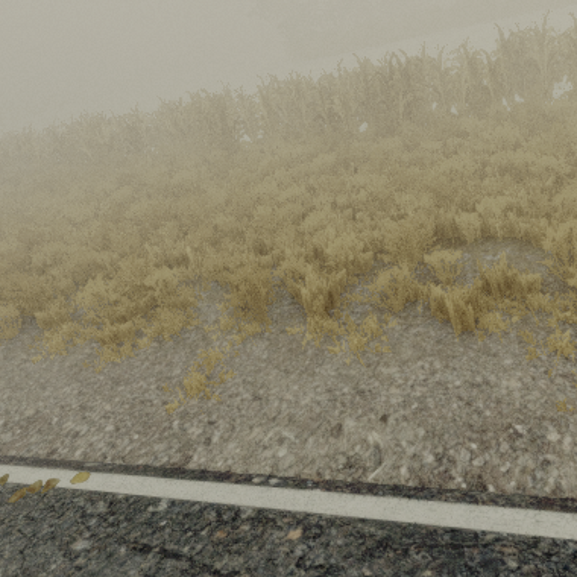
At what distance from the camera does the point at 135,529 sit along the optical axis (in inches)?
150

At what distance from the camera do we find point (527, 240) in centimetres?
598

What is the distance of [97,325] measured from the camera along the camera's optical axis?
707cm

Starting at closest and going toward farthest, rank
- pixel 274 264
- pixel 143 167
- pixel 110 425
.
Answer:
pixel 110 425 → pixel 274 264 → pixel 143 167

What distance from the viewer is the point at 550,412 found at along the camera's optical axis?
146 inches

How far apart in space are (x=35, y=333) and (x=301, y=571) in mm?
5759

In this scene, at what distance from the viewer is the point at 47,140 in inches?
874

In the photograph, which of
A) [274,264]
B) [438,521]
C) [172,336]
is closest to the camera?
[438,521]

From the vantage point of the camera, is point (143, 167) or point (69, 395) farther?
point (143, 167)

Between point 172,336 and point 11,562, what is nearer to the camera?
point 11,562

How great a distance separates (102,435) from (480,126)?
8.33 meters

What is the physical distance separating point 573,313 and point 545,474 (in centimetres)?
175

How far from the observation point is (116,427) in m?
5.09

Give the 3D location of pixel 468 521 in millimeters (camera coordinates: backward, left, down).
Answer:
(-3096, -1102, 1379)

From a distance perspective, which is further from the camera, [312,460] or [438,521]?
[312,460]

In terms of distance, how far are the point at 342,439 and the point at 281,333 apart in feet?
5.84

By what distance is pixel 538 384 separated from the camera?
3.95m

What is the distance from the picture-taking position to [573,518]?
291cm

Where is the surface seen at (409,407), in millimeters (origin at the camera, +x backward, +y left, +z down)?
(-4171, -1023, 961)

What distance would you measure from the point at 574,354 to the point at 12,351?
22.7 feet

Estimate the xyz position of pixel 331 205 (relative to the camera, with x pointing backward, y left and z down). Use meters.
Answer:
(-8.91, -0.83, -1.59)

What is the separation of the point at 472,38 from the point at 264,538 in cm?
3008
